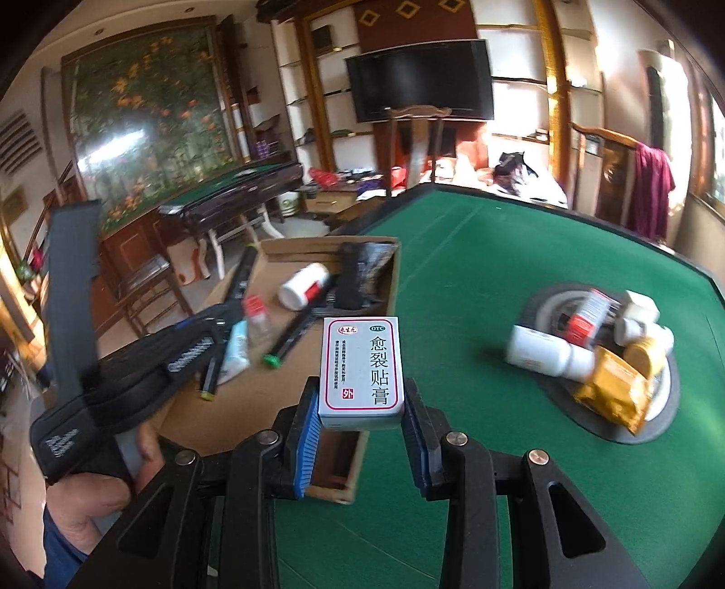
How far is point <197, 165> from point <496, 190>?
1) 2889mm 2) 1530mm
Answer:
1
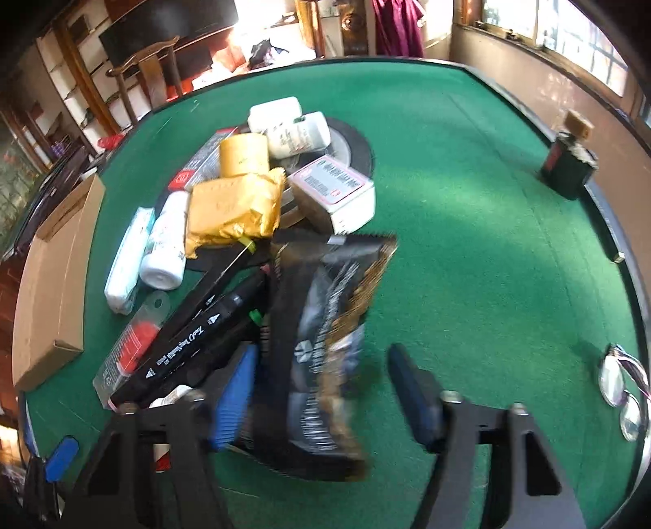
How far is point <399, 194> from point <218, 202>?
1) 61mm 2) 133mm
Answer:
2
